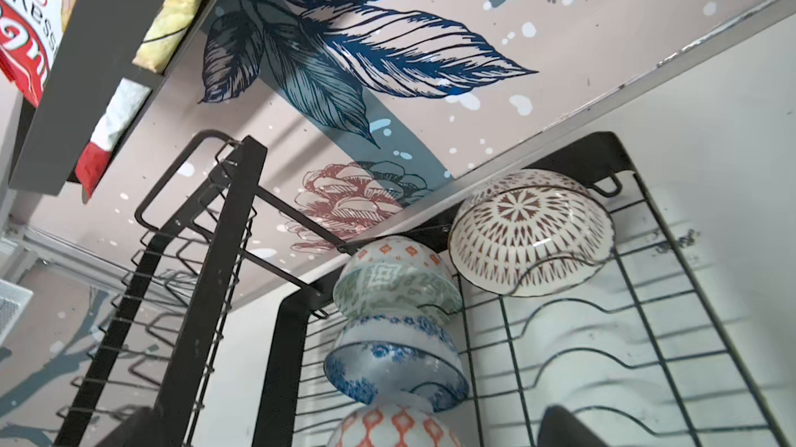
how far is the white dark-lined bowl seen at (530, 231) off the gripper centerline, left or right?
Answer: right 15.8 centimeters
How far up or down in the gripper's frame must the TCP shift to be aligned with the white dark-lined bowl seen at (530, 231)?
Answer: down 7.8 centimeters
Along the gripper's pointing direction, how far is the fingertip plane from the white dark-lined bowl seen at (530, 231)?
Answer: 22.2 centimeters
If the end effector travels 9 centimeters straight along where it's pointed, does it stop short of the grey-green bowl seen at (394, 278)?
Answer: yep
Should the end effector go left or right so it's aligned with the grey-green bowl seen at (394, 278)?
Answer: right
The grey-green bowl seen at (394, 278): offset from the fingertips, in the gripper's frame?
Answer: right 4.0 centimeters, down 10.8 centimeters, forward 20.0 centimeters
